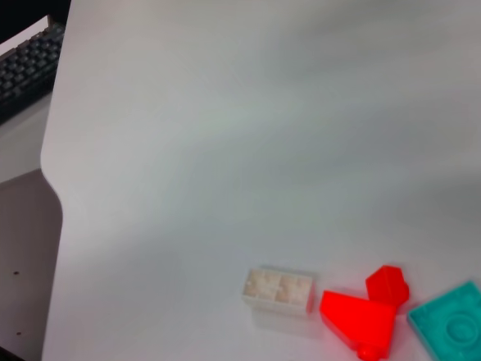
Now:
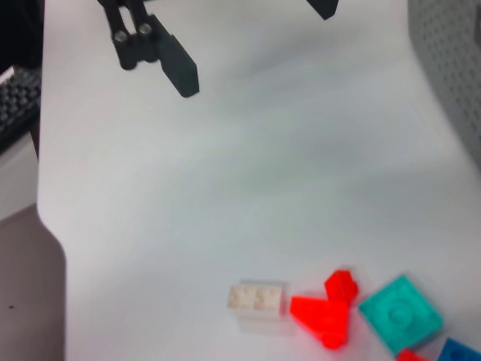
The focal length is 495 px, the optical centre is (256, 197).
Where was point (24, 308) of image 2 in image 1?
[28, 275]
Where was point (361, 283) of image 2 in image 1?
[414, 286]
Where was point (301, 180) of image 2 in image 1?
[348, 156]
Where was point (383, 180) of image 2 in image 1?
[450, 165]
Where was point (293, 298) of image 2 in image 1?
[325, 293]
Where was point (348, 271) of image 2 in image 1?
[399, 269]
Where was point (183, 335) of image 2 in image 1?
[186, 321]
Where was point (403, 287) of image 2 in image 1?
[468, 297]
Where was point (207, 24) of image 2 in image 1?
out of view
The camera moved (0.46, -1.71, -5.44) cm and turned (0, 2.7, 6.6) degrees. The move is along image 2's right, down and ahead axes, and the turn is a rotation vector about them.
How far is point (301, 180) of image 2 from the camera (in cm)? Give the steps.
Same point in image 1: (348, 156)
Lens distortion: small
With the camera's turn undone = (348, 156) rotated by (0, -2.7, -6.6) degrees = (319, 147)
Disparity in y = 147 - 180 = -33 px
Pixels from centre = 147 - 197 = -50 px
Depth = (focal length * move down - pixels from centre * move ahead) / disparity = (495 * (-1.71) - (-50) * (-5.44)) / (-33) = (-846.45 - 272) / (-33) = -1118.45 / (-33) = 33.9 cm
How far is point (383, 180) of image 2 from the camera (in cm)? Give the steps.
Same point in image 1: (450, 165)
Lens distortion: small
With the camera's turn undone = (450, 165) rotated by (0, -2.7, -6.6) degrees = (419, 145)
Disparity in x = 419 - 383 = 36 px
Pixels from centre = 419 - 256 = 163 px
Depth = (focal length * move right - pixels from centre * move ahead) / disparity = (495 * 0.46 - 163 * (-5.44)) / 36 = (227.7 - (-886.72)) / 36 = 1114.42 / 36 = 31.0 cm
